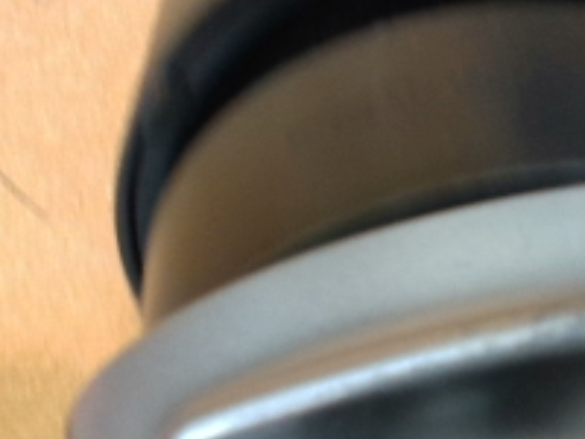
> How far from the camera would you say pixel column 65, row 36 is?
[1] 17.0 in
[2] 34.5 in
1
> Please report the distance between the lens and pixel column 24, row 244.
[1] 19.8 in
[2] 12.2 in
1
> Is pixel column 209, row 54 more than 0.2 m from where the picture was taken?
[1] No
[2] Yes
1
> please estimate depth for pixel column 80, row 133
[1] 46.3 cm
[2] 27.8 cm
1
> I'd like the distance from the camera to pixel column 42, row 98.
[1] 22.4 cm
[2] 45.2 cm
2
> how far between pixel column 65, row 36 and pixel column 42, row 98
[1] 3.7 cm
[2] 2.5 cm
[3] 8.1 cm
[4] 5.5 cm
1
